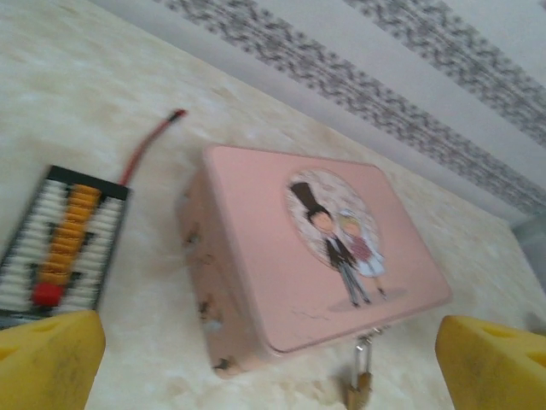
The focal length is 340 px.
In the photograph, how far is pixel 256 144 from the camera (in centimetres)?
46.0

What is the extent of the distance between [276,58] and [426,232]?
0.381m

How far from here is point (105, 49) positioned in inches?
16.23

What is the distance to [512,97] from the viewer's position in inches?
22.81

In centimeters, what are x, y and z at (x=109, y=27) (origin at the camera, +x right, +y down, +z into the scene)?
(-21.2, -23.4, 43.8)

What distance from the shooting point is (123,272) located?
273mm

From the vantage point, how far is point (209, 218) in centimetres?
26.9

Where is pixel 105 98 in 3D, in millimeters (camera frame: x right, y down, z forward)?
(-181, -118, 367)

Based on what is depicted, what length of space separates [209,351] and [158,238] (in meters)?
0.109

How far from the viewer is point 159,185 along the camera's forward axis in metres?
0.339

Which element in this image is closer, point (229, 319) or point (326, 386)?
point (229, 319)

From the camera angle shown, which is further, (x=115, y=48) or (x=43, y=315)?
(x=115, y=48)

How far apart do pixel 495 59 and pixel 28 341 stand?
669mm

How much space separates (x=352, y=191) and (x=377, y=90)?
296mm

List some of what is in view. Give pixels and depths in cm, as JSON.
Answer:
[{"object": "tin", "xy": [316, 248], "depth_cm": 28.0}]

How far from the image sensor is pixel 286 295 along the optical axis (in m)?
0.237

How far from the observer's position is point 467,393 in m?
0.082

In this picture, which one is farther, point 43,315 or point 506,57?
point 506,57
